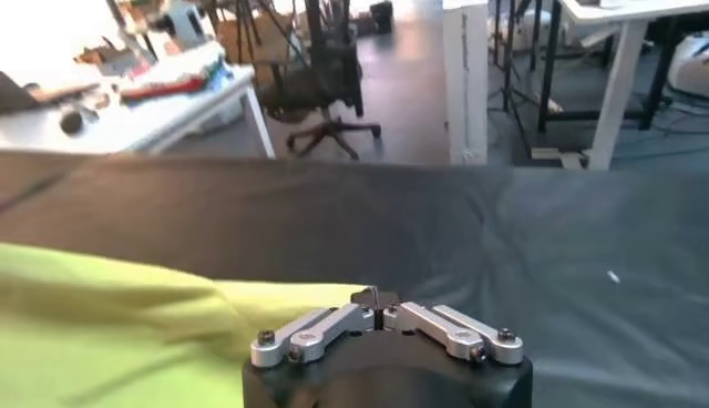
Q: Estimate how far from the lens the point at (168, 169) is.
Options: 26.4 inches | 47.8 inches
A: 26.4 inches
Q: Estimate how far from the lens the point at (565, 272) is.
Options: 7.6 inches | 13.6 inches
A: 13.6 inches
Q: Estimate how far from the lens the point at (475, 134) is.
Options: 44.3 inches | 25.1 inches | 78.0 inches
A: 44.3 inches
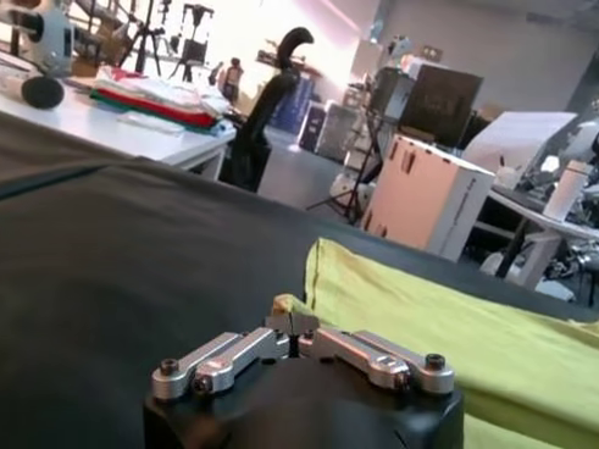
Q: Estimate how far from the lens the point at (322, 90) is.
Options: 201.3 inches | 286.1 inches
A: 286.1 inches
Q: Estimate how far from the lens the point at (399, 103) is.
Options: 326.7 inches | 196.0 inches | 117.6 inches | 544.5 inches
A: 117.6 inches
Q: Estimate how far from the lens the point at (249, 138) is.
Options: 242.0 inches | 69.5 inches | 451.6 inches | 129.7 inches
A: 69.5 inches
